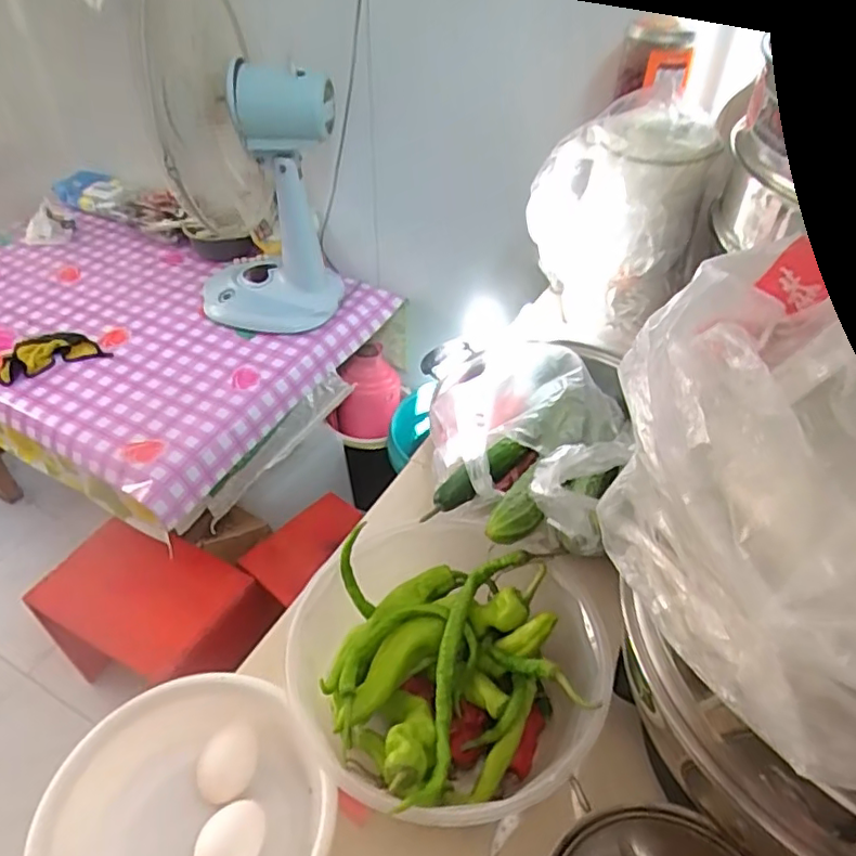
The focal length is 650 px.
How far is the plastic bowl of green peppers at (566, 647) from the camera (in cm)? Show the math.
Opposite edges: (283, 666), (614, 666)
True span ≈ 26.1 cm
Span in the image = 614 - 283 = 331 px
Depth = focal length × true span / span in the image = 650 × 26.1 / 331 = 51.3 cm
